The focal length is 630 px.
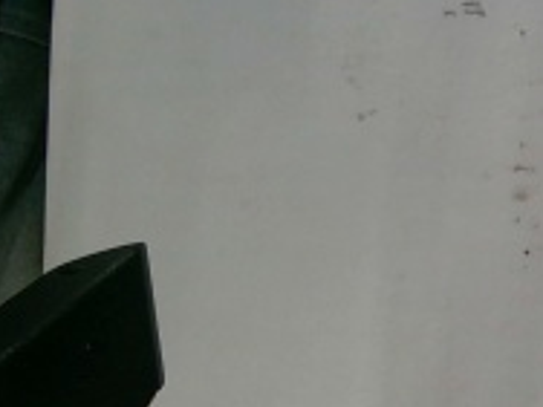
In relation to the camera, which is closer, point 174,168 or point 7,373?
point 7,373

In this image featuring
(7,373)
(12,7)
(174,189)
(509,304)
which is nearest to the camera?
(7,373)

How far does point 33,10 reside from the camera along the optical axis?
14.96 inches

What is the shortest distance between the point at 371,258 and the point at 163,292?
81 mm

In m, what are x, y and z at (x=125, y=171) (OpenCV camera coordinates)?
(-0.054, -0.012, 0.258)

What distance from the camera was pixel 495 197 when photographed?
0.232 m

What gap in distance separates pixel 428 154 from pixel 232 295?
0.306ft

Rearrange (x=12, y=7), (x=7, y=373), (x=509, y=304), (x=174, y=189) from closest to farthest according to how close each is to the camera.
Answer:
(x=7, y=373), (x=509, y=304), (x=174, y=189), (x=12, y=7)

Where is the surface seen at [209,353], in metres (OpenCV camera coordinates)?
(-0.023, 0.058, 0.251)

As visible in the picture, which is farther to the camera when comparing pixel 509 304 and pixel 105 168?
pixel 105 168

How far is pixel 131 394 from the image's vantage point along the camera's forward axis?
0.092m

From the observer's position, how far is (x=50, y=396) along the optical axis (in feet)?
0.249

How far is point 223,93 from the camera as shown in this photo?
0.252 m

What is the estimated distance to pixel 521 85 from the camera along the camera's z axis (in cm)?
23.1

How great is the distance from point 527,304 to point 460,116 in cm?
7.7

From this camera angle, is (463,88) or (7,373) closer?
(7,373)

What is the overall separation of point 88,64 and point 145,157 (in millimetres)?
42

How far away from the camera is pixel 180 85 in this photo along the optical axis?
255 millimetres

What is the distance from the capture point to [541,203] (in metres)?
0.228

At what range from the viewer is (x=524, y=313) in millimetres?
228

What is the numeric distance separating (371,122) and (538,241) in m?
0.080

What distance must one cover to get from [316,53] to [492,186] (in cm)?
8.5

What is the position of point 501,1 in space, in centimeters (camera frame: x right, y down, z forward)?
(8.8, -7.9, 23.3)
